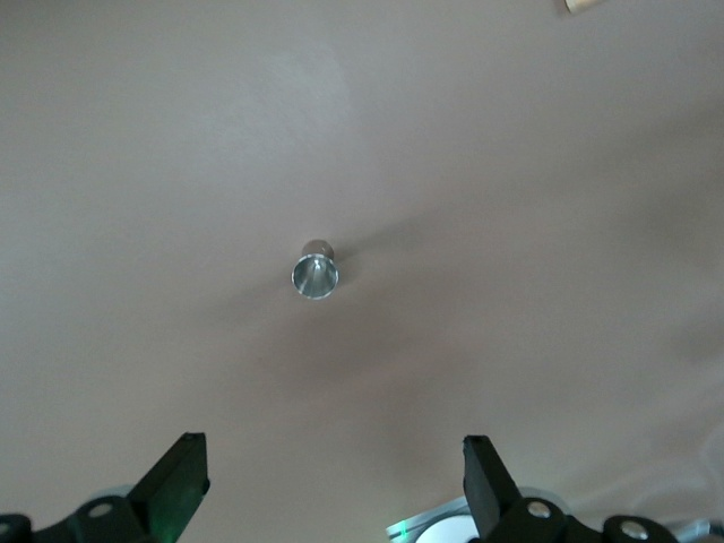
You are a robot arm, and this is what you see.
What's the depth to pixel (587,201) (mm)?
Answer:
About 587 mm.
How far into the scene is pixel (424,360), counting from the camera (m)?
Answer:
About 0.622 m.
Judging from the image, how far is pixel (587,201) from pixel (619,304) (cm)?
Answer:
About 16.3 cm.
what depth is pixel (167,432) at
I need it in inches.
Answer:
About 24.0 in.
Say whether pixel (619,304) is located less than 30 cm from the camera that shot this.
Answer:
No.
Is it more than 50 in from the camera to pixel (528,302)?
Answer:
No.
